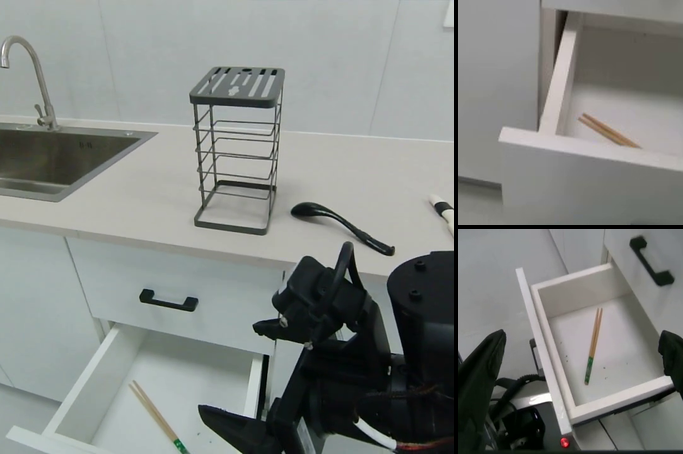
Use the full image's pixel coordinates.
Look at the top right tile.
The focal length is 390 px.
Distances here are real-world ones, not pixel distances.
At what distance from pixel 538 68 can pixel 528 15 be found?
8.9 cm

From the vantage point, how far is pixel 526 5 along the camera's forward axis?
0.491m

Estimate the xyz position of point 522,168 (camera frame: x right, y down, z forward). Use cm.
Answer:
(-4.6, 5.3, 37.2)

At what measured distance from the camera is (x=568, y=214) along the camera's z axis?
0.420 metres

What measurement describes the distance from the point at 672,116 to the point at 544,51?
22.5 centimetres

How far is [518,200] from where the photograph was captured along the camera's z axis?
1.354 ft

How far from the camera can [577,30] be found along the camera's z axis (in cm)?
52.4

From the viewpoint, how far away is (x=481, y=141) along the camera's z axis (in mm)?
694

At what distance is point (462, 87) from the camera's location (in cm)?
60.8

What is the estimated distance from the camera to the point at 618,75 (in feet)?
2.183

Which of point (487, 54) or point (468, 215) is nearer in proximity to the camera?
point (487, 54)

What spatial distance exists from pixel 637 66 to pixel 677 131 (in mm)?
147

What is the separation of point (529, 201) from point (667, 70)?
37.9cm

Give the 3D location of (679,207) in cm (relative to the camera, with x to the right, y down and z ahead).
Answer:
(10.2, 8.9, 38.3)

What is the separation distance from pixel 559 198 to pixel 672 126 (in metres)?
0.266

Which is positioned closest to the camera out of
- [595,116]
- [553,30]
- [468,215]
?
[553,30]

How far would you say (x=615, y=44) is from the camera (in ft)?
2.337

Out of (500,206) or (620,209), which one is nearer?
(620,209)

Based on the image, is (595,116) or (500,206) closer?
(595,116)

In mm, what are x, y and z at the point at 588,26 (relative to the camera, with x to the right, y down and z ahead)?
(33, -164, 738)

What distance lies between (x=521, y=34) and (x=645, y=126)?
231mm

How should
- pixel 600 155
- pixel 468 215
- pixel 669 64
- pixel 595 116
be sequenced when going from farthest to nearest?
pixel 468 215 → pixel 669 64 → pixel 595 116 → pixel 600 155

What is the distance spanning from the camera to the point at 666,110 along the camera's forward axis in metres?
0.621
